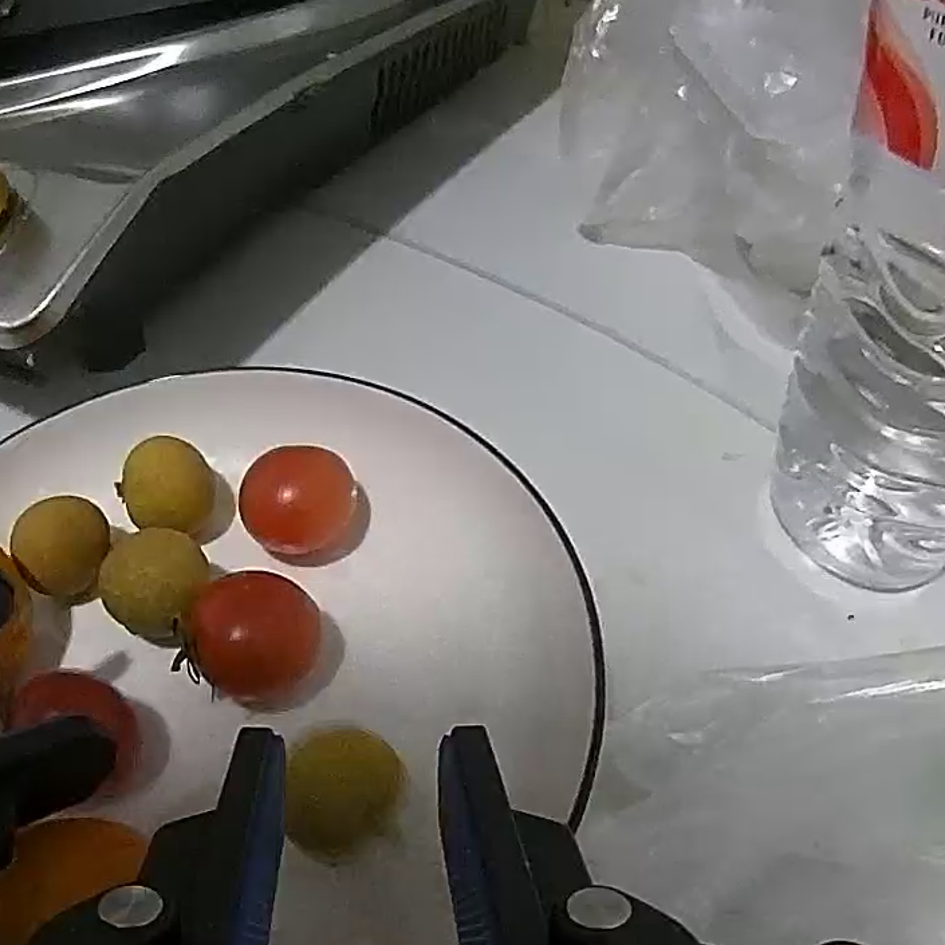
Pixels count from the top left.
Input: Listing the small yellow-brown round fruit at column 62, row 536 and the tomato at column 292, row 500 by position from left to right, someone accidentally reversed the order. Which ended up first, the small yellow-brown round fruit at column 62, row 536 or the tomato at column 292, row 500?
[A] the small yellow-brown round fruit [B] the tomato
Output: B
Input: If a push sent the small yellow-brown round fruit at column 62, row 536 sliding toward the tomato at column 292, row 500, which direction would it head from the camera's viewpoint, right or left?
[A] left [B] right
Output: B
